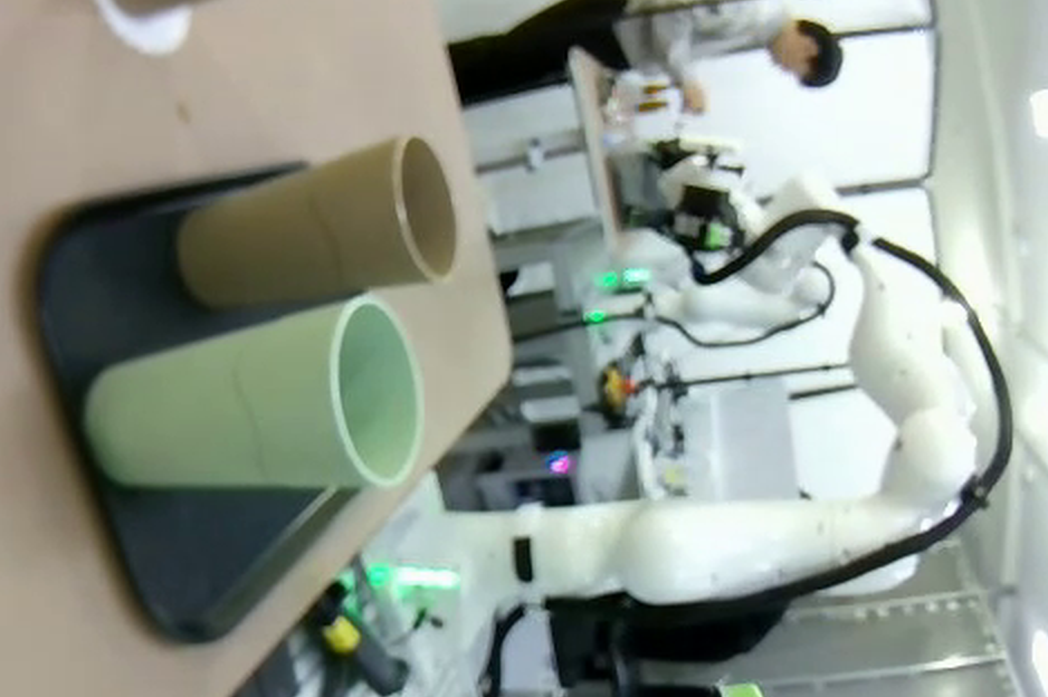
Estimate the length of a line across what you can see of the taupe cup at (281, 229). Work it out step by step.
True size ~ 16.9 cm
Edges: (177, 246), (453, 203)
Size in the image = sqrt((453 - 177)**2 + (246 - 203)**2) = 279 px
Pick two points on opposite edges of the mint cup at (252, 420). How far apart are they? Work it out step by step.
True size ~ 7.2 cm
Edges: (251, 330), (253, 486)
Size in the image = sqrt((253 - 251)**2 + (486 - 330)**2) = 156 px
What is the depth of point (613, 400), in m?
2.394
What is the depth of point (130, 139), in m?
0.446
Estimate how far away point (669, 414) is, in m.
2.790
